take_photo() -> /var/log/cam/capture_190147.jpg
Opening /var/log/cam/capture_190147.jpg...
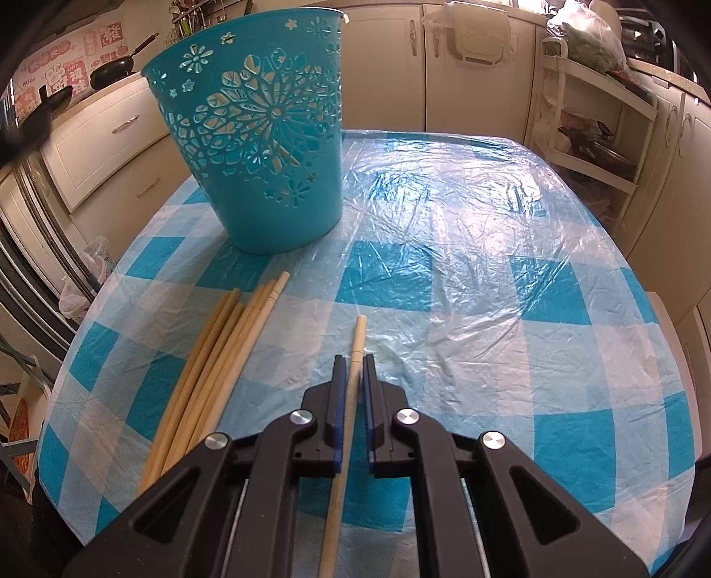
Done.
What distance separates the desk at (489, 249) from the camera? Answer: It's 17.5 centimeters away.
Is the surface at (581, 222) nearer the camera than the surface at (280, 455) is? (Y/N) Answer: N
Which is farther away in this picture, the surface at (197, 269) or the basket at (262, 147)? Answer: The surface at (197, 269) lies farther out.
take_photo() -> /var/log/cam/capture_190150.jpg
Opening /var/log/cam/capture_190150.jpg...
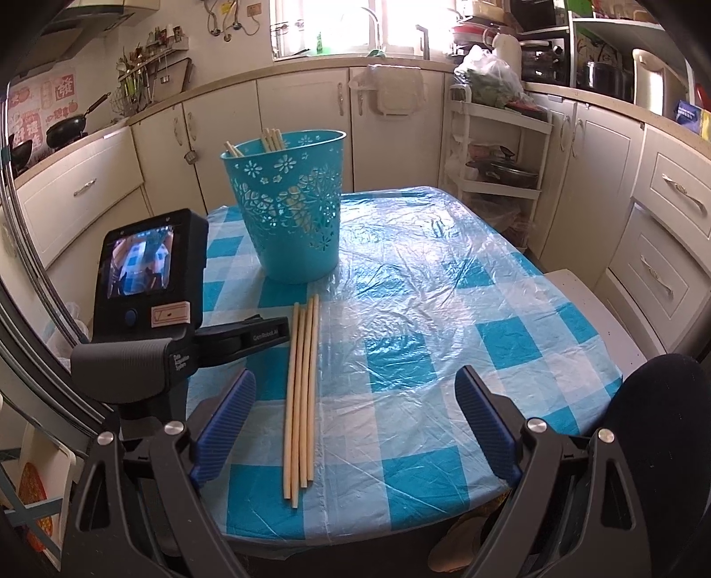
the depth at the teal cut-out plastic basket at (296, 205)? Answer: 24.4 centimeters, roughly.
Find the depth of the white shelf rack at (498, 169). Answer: I'd say 79.6 centimeters.
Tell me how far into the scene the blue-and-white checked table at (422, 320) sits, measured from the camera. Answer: 26.2 centimeters.
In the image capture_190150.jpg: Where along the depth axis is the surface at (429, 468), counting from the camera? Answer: 15.5 centimeters from the camera.
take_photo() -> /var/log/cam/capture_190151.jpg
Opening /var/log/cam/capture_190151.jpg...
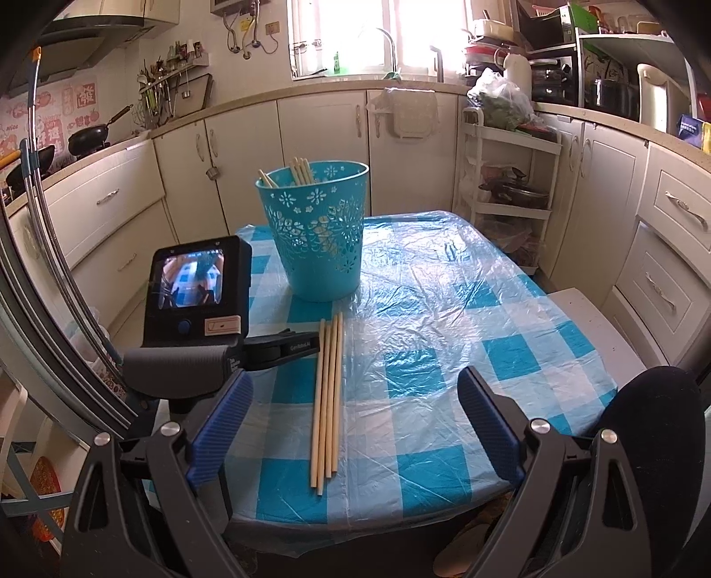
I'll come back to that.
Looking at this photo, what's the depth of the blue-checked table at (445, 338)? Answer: 28.8 centimeters, roughly.
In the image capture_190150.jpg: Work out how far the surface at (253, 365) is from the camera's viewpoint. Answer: 23.0 centimeters, roughly.
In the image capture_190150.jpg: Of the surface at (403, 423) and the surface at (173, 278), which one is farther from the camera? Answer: The surface at (403, 423) is further away.
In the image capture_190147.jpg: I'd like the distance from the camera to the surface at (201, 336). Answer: Approximately 14.7 centimeters.
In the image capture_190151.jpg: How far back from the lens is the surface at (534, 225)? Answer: The camera is 96.4 centimeters from the surface at (534, 225).
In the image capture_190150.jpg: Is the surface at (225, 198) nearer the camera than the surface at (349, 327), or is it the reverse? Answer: The nearer one is the surface at (349, 327).
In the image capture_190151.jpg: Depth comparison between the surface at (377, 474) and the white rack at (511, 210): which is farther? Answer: I think the white rack at (511, 210).
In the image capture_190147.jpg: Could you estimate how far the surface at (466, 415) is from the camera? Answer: Around 10.8 centimeters.
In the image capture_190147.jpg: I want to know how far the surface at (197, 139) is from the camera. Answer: The surface at (197, 139) sits about 11.4 centimeters away.
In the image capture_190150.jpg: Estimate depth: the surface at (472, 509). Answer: I'd estimate 13.5 centimeters.
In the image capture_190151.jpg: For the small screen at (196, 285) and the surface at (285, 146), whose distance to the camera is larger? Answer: Probably the surface at (285, 146).
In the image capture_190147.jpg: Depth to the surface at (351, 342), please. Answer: 14.1 centimeters, roughly.
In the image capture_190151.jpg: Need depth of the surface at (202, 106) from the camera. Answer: It's about 118.5 centimeters away.
